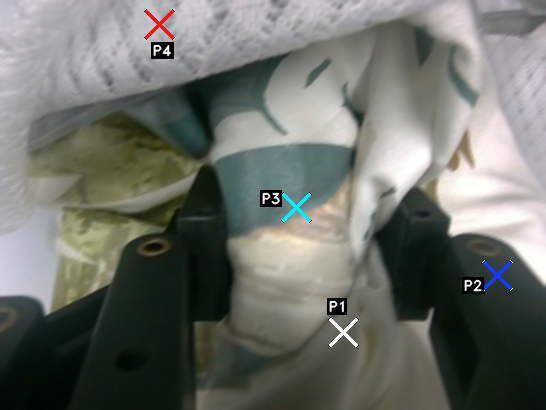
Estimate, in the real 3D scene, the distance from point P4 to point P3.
About 4.5 centimetres
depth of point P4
About 6.5 centimetres
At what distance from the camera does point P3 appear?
About 8.3 centimetres
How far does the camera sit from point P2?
About 6.9 centimetres
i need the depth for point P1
About 8.6 centimetres
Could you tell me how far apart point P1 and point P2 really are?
About 3.5 centimetres
